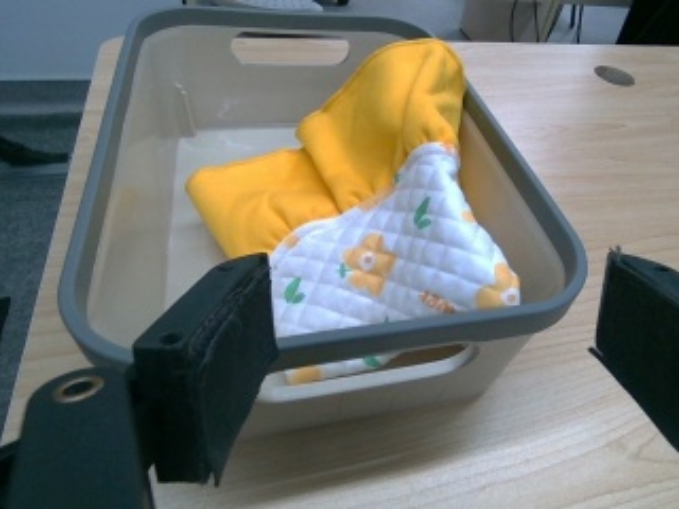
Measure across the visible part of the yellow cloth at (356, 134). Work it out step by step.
Actual span ≈ 16.5 cm
Endpoints: (209, 224), (461, 71)
Apparent span = √((461 − 209)² + (224 − 71)²) = 295 px
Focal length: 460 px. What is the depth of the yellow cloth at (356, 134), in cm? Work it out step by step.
Depth = focal length × actual span ÷ apparent span = 460 × 16.5 ÷ 295 = 25.7 cm
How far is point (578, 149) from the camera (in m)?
0.418
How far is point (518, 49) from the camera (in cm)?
55.4
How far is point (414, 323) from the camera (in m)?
0.155
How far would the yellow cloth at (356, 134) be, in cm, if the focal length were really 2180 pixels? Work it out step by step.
Depth = focal length × actual span ÷ apparent span = 2180 × 16.5 ÷ 295 = 121.9 cm
